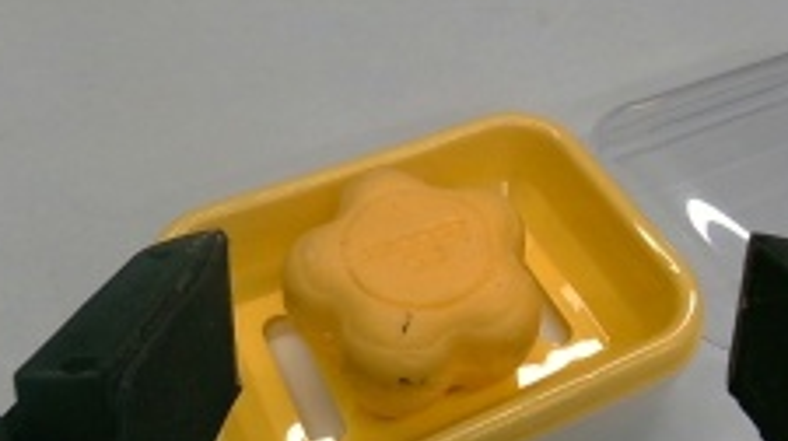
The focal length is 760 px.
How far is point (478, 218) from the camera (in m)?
0.192
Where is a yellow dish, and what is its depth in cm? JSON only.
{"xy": [628, 288], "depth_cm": 20.9}
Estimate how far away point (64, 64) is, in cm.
29.3
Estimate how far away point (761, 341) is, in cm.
9.1
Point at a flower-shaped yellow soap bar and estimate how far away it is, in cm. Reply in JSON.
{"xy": [411, 292], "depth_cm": 17.7}
